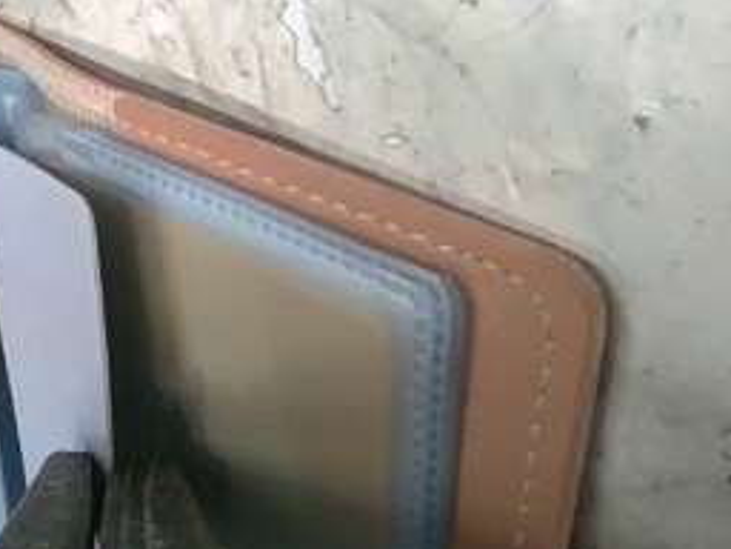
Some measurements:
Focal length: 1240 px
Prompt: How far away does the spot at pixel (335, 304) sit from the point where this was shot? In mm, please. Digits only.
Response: 121

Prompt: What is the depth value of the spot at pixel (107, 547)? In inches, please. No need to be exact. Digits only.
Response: 4

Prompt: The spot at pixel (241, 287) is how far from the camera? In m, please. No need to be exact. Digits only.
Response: 0.13

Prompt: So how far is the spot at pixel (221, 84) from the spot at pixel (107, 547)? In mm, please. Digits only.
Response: 48

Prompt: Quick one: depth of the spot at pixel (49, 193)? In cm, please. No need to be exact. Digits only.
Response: 14

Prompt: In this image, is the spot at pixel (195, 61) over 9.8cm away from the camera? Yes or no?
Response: Yes.

